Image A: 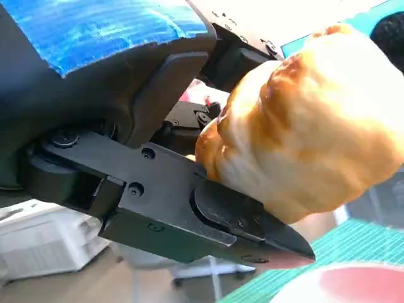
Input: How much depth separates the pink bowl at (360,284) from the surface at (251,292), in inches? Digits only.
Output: 6.1
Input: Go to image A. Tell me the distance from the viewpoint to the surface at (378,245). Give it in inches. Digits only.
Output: 17.0
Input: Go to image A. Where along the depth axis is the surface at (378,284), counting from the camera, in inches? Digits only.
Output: 10.6
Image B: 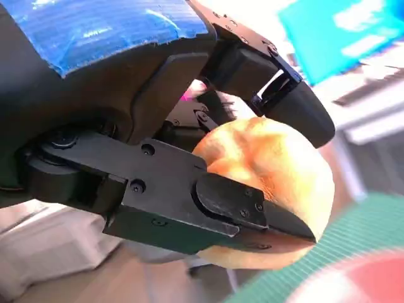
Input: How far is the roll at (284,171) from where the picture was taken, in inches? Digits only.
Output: 4.1
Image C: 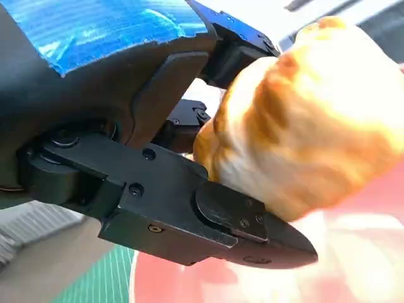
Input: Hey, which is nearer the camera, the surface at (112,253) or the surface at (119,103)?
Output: surface at (119,103)
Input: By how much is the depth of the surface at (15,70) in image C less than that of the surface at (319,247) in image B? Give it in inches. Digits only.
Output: 13.5
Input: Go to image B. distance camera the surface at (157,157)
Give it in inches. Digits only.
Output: 2.9
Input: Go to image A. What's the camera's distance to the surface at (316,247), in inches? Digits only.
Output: 19.4
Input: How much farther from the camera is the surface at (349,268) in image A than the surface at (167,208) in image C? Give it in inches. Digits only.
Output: 8.7
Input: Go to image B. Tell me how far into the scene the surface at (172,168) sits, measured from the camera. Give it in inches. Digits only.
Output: 2.9
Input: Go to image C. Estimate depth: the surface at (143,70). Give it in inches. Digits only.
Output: 2.5
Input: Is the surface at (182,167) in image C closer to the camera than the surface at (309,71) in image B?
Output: yes
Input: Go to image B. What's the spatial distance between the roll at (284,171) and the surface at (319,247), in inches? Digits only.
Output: 13.9
